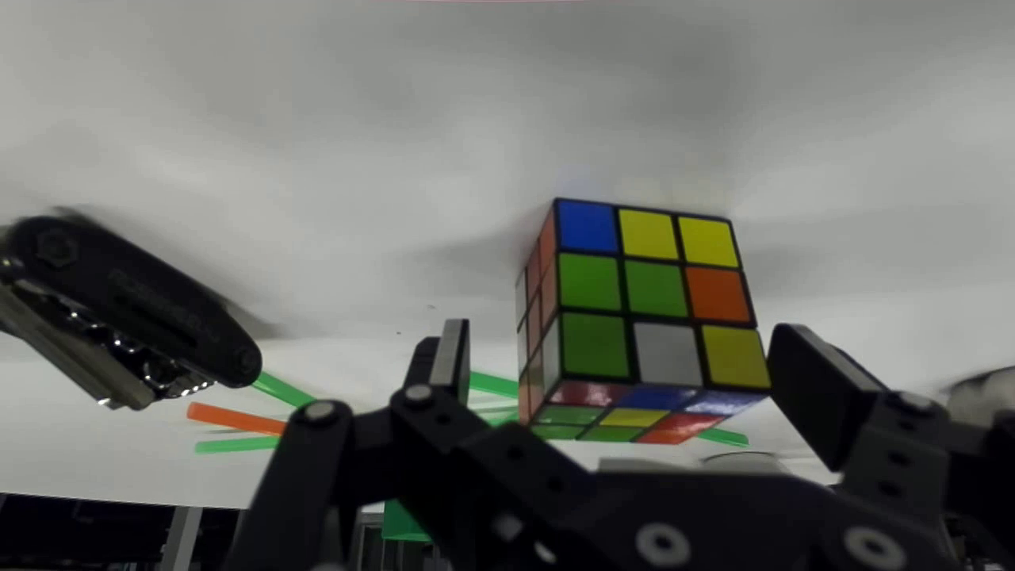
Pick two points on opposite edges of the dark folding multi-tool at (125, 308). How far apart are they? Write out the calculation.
Actual size ~ 4.7 cm
Edges: (79, 387), (155, 258)
Size in pixels = sqrt((155 - 79)**2 + (387 - 258)**2) = 150 px
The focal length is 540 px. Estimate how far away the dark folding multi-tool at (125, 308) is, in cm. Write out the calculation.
Depth = focal length * actual size / size in pixels = 540 * 4.7 / 150 = 16.9 cm
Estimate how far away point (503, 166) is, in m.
0.14
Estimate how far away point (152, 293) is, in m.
0.17
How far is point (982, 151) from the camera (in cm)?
13.6
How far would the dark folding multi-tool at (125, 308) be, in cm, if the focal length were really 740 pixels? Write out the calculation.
Depth = focal length * actual size / size in pixels = 740 * 4.7 / 150 = 23.2 cm
